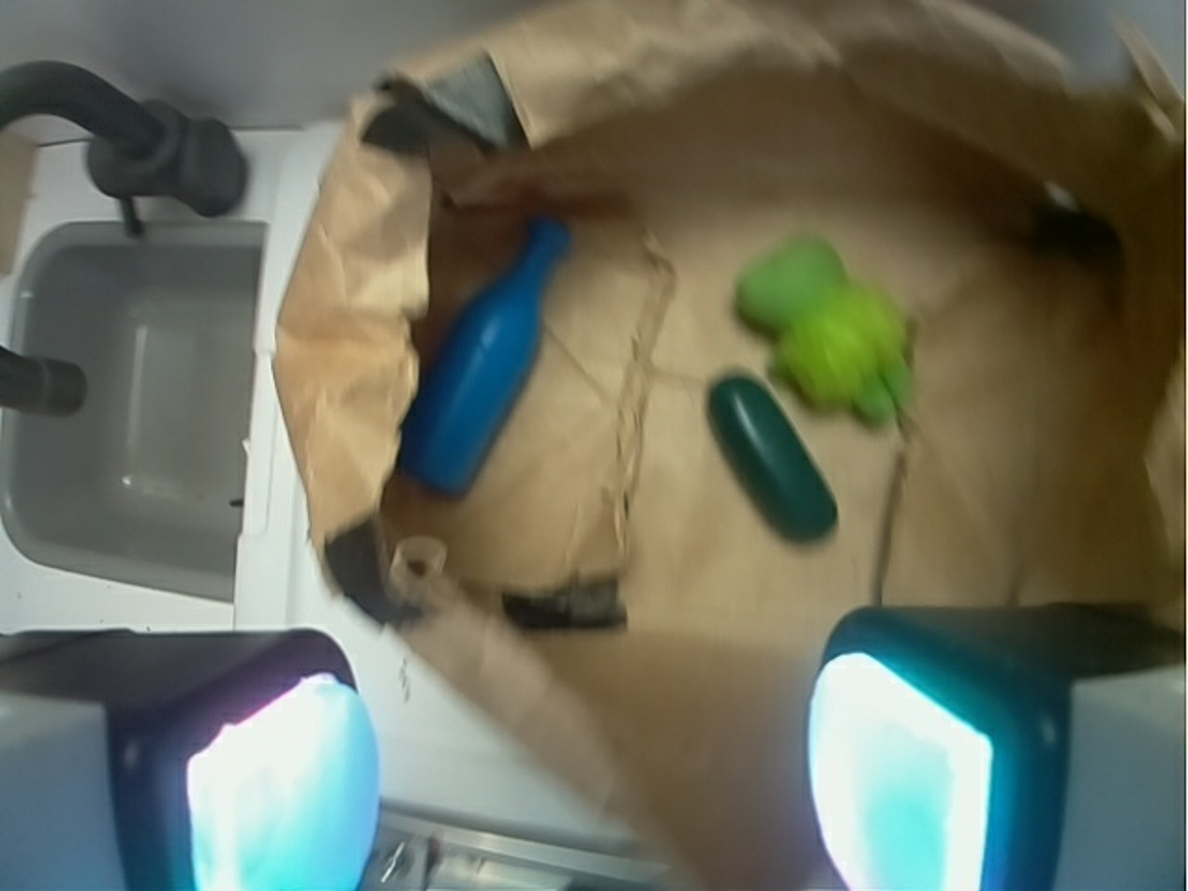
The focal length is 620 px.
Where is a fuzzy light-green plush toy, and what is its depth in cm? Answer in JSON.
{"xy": [839, 333], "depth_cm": 20.5}
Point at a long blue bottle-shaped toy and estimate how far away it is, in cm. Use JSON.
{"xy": [472, 385], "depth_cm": 22.3}
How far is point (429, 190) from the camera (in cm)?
14.7
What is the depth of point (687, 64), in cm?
15.5
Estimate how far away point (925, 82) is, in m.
0.169
